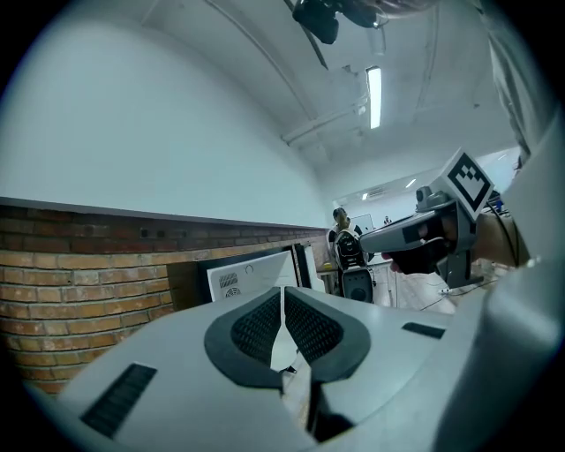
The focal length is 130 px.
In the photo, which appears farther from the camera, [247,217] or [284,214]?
[284,214]

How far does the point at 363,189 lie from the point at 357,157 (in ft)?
2.572

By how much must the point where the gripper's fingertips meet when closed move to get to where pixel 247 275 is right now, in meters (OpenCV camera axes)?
(-0.170, 0.183, 0.486)

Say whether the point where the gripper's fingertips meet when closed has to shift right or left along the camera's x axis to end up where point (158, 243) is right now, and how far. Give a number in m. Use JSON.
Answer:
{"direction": "left", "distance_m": 0.548}

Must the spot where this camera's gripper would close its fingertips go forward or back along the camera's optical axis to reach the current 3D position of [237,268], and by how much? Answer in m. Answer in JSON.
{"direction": "forward", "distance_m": 0.449}

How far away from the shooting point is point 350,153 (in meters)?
2.755

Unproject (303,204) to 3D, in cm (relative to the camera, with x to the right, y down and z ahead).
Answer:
(29.0, -29.4, 178.6)

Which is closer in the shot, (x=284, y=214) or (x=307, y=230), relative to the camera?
(x=284, y=214)

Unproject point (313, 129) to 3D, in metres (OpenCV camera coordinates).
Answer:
(0.464, -1.409, 1.664)

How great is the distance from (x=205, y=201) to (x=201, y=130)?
45.5 cm

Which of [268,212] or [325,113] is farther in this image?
[325,113]

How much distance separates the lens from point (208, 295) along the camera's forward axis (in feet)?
0.799

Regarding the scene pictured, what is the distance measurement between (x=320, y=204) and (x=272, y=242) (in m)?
1.892

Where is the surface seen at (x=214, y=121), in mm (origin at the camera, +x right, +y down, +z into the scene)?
(-450, -704, 703)

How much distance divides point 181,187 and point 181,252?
11.96 inches

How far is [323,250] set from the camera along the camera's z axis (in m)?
2.610

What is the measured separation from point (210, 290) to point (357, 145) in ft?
11.767

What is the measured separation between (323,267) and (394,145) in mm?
3178

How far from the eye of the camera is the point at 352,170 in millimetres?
2777

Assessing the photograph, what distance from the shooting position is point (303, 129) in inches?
64.37

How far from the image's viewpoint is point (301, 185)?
1.902 m

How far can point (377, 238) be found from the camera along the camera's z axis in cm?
14.3

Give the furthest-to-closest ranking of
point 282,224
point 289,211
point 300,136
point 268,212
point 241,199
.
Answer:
point 300,136 → point 289,211 → point 282,224 → point 268,212 → point 241,199

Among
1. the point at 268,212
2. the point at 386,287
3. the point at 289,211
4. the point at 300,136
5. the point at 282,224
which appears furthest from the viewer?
the point at 386,287

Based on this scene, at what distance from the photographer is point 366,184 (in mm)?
2662

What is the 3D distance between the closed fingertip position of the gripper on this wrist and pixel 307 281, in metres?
0.489

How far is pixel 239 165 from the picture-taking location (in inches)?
33.46
